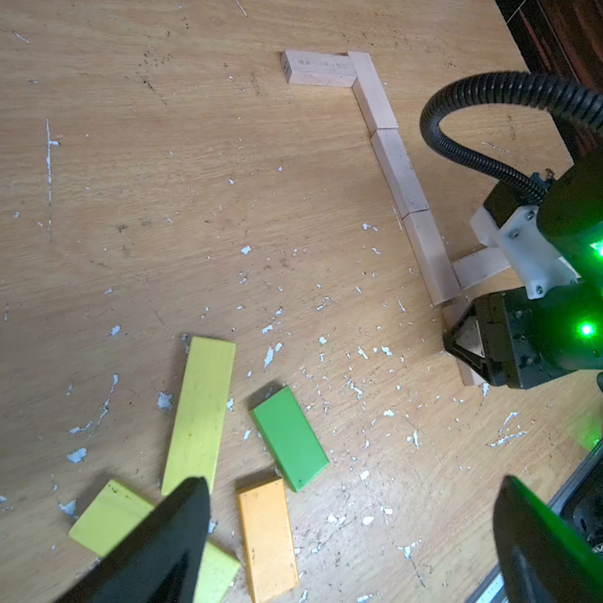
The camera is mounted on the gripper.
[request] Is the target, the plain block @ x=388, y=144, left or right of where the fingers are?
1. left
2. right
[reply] 2
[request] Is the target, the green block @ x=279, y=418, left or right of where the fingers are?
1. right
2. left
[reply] 2
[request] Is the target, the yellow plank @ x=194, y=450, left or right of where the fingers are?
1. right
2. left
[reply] 2
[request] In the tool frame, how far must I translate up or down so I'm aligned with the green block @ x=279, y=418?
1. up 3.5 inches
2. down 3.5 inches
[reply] 2
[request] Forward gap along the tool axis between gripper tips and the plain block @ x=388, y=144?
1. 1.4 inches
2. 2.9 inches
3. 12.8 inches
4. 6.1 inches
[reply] 3
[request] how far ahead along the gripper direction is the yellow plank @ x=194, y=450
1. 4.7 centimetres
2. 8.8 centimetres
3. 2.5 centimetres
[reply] 2
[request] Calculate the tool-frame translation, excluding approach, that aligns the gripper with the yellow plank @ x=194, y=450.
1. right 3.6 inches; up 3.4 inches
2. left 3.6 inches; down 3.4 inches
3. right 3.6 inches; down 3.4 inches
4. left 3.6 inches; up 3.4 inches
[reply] 2
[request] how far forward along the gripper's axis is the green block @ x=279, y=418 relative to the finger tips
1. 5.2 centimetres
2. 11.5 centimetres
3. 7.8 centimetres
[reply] 2
